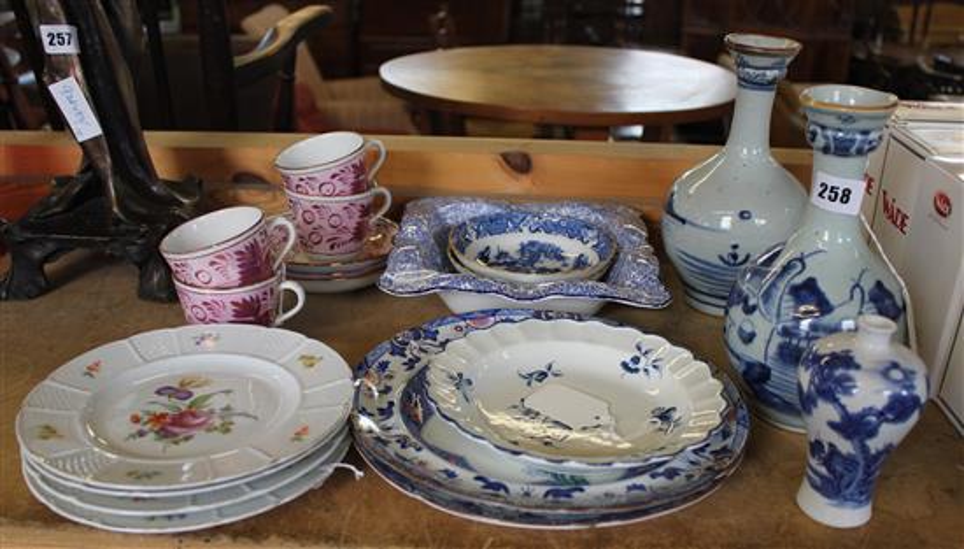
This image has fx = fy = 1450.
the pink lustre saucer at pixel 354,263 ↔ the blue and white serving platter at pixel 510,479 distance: 35.2 cm
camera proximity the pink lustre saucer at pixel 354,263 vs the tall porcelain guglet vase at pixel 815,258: the tall porcelain guglet vase
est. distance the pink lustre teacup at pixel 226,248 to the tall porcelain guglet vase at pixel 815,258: 45.6 cm
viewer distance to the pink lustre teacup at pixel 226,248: 114.9 cm
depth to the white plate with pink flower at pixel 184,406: 108.0 cm
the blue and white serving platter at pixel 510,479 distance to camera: 100.6 cm
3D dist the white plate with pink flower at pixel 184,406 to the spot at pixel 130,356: 7.8 cm
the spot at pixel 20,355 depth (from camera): 118.2 cm
